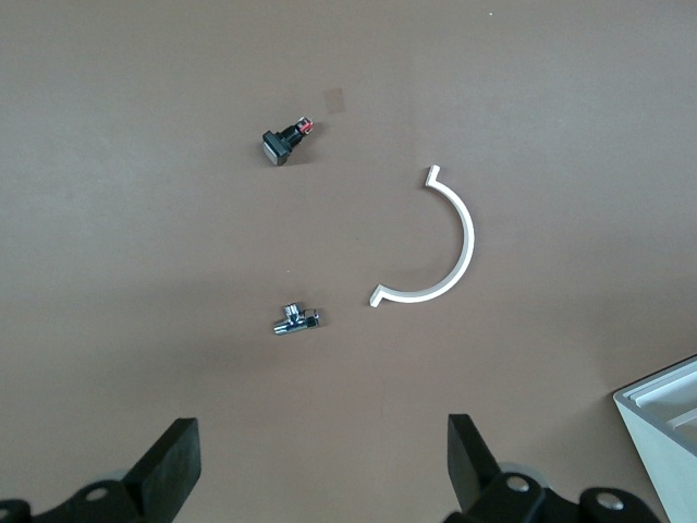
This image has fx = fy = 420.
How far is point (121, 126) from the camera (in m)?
0.528
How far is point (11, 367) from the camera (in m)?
0.579
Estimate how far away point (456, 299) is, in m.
0.563
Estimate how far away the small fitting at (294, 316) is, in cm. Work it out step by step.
Real size ≈ 3.7 cm
Endpoints: (292, 303), (298, 331)
Size in pixels = √((298 − 292)² + (331 − 303)²) = 29 px
Depth = focal length × real size ÷ size in pixels = 420 × 3.7 ÷ 29 = 53.6 cm
